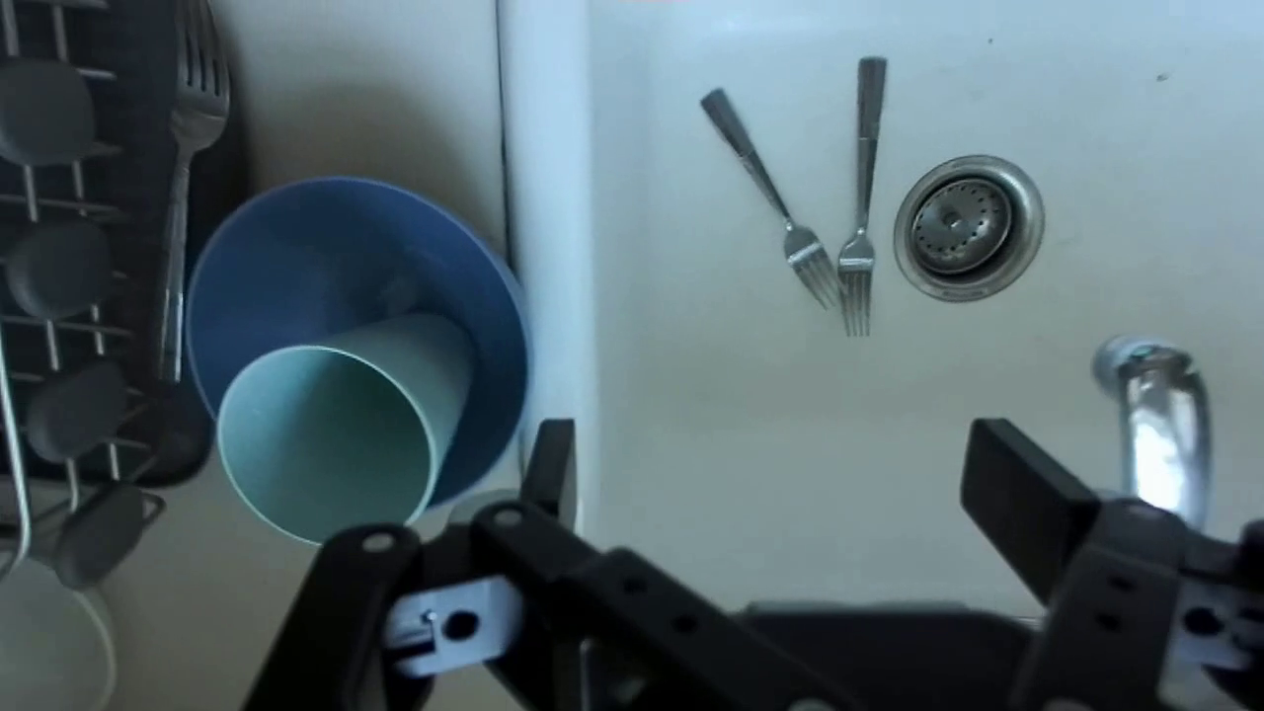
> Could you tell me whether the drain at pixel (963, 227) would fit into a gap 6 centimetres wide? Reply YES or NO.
NO
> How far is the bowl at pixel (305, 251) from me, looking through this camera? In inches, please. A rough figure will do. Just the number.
15
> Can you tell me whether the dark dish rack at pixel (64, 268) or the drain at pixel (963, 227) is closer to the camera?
dark dish rack
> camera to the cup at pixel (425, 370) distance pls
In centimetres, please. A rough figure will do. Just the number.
31
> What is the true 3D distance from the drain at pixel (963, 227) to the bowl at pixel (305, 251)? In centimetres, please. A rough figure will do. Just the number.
48
